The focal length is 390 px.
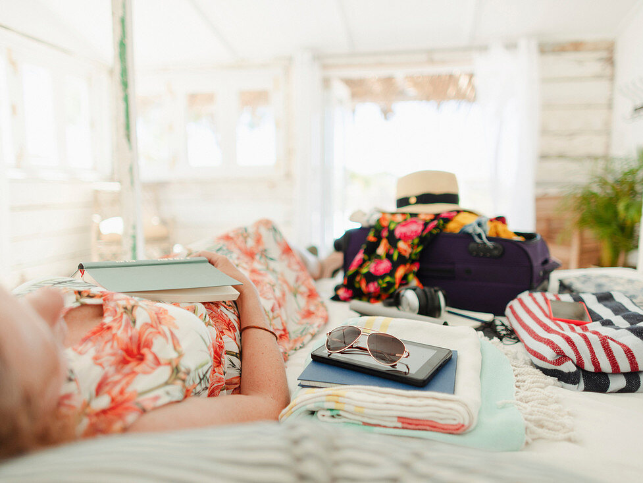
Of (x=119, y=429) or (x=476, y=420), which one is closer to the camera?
(x=119, y=429)

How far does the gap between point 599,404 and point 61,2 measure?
167 inches

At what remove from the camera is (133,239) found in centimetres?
227

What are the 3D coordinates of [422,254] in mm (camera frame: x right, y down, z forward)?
(426, 55, 1616)

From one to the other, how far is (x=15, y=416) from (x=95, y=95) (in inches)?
166

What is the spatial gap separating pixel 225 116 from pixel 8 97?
183 cm

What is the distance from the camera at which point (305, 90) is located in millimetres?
3925

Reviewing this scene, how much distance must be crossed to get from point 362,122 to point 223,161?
2097mm

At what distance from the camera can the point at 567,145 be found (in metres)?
3.58

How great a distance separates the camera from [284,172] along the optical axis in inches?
164

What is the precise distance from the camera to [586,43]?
3482 mm

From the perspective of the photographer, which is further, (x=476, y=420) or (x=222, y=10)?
(x=222, y=10)

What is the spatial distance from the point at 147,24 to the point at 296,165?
1797 mm

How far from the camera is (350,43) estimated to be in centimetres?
377

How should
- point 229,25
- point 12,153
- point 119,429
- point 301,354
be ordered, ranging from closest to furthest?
1. point 119,429
2. point 301,354
3. point 12,153
4. point 229,25

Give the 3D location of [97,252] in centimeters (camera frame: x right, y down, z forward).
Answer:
(-196, 10, 345)

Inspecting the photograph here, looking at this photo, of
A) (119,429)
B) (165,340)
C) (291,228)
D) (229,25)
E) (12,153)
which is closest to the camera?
(119,429)

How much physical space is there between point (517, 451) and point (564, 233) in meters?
3.00

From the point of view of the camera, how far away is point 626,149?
322 cm

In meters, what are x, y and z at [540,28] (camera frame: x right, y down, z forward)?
(1.92, -1.86, 3.36)

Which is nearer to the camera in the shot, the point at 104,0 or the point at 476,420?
the point at 476,420

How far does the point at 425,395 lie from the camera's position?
25.0 inches

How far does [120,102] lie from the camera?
2.15m
